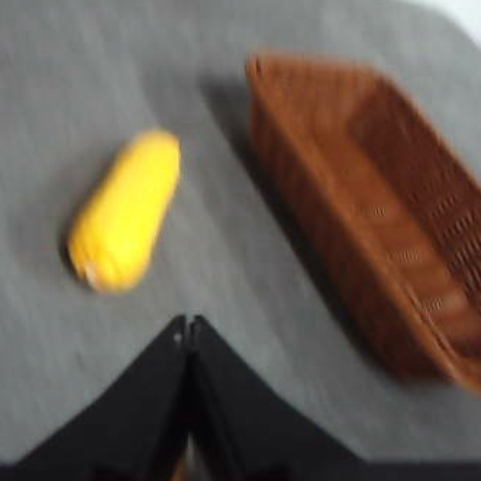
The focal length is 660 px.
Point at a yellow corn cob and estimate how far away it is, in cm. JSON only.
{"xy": [113, 233], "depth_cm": 36.0}
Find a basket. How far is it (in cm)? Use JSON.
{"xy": [445, 290], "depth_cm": 55.0}
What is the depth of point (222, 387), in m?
0.10
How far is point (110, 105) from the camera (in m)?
0.49
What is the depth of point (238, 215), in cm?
48.0
